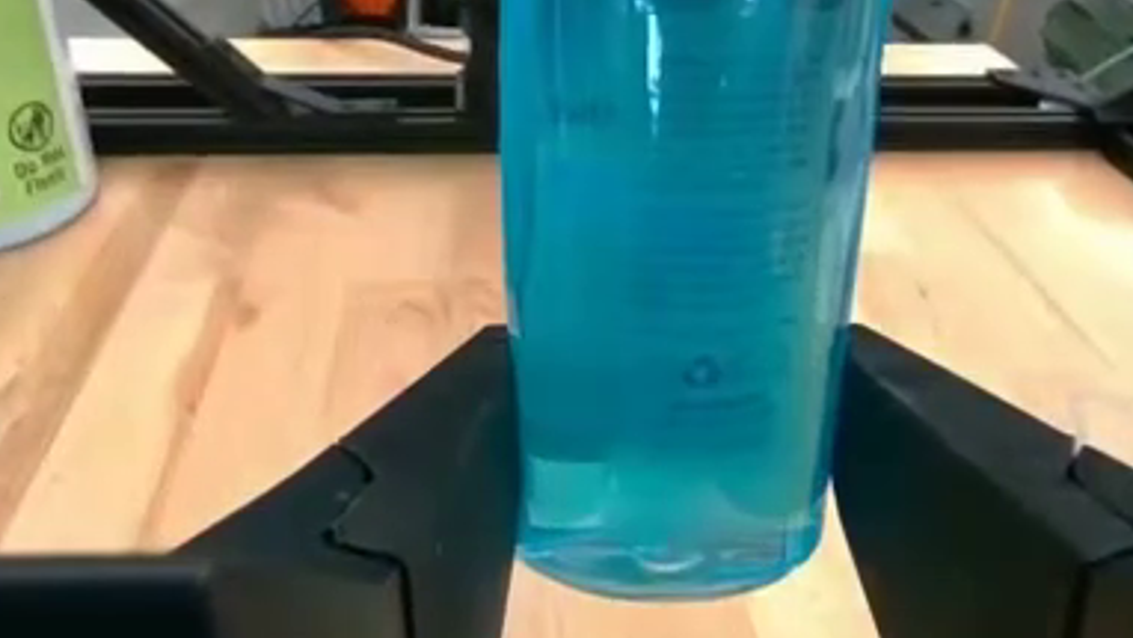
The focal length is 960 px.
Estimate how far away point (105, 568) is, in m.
0.04
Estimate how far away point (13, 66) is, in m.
0.42
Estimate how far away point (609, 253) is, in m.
0.09
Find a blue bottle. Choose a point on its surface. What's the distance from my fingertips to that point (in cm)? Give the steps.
Where the fingertips would meet: at (670, 359), depth: about 10.9 cm
Blue bottle: at (680, 194), depth: about 8.5 cm
Forward = object depth - fingertip depth = 8.5 - 10.9 = -2.4 cm
Right of the fingertips: about -0.1 cm
Down from the fingertips: about -1.9 cm
Total distance = sqrt(forward^2 + right^2 + down^2) = sqrt((-2.4)^2 + (-0.1)^2 + (-1.9)^2) = 3.1 cm
